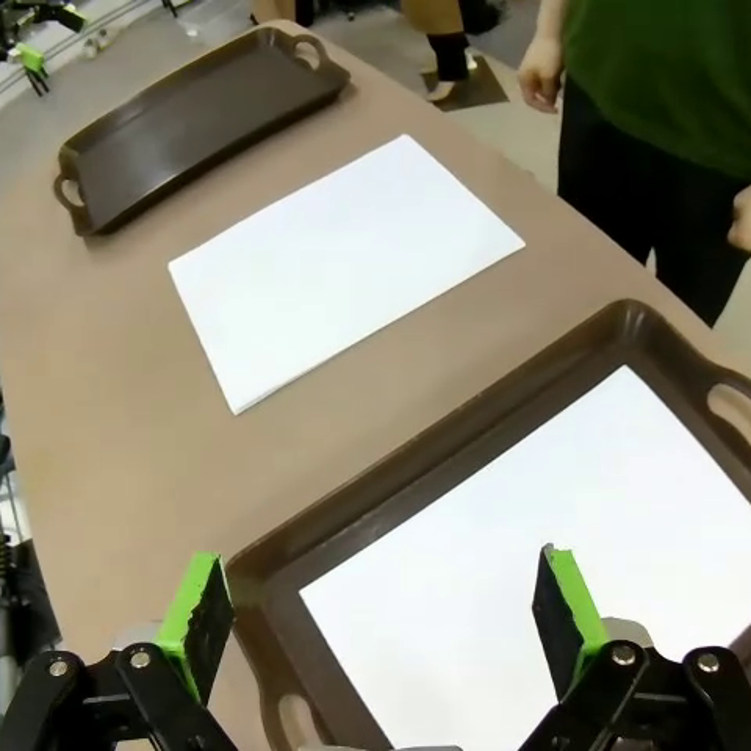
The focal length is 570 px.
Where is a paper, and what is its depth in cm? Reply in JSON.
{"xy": [352, 251], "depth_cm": 52.1}
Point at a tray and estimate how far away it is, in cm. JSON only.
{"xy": [255, 85], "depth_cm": 70.8}
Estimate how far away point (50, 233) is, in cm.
66.1
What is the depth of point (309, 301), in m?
0.50
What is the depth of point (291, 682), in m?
0.34
